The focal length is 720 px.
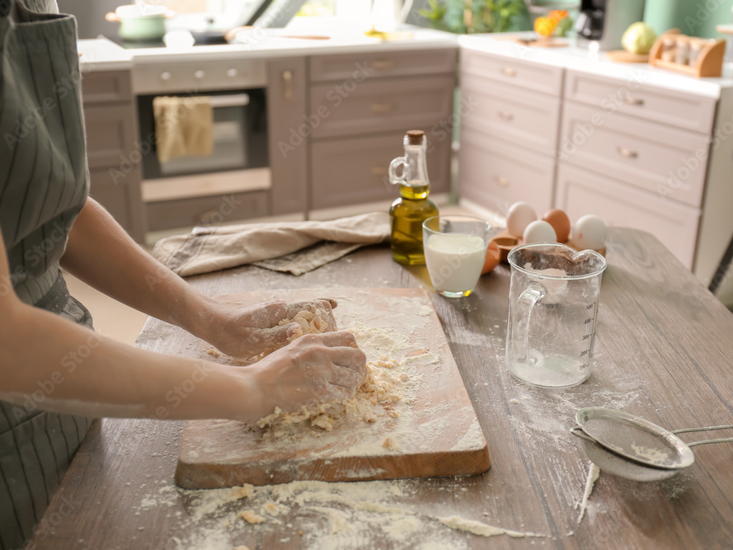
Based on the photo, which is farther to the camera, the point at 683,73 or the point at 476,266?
the point at 683,73

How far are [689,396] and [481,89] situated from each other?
2.95 m

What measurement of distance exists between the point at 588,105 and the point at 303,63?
1.30 m

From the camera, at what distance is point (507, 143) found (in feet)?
11.6

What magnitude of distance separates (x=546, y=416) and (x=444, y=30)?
11.9ft

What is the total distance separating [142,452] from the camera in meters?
0.78

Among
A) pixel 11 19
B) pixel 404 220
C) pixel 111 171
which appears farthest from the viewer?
pixel 111 171

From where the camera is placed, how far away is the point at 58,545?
65 centimetres

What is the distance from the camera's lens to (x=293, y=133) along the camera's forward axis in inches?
136

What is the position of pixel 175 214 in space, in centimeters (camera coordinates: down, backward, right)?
(-28, -337, -90)

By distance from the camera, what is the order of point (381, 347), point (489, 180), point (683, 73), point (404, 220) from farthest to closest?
point (489, 180), point (683, 73), point (404, 220), point (381, 347)

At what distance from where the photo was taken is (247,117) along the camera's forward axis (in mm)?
3353

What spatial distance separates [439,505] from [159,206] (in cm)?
286

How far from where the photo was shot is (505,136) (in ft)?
11.6

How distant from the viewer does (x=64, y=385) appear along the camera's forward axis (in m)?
0.64

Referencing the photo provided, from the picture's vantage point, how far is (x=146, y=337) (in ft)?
3.29

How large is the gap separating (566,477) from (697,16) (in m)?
3.12

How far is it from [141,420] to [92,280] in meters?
0.25

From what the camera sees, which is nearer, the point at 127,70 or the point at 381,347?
the point at 381,347

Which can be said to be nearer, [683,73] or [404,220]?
[404,220]

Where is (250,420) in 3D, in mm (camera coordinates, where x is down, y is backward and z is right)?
(151, -745, -121)

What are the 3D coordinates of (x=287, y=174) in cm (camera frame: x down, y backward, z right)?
(-49, -353, -39)

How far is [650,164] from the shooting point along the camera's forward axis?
2.75m
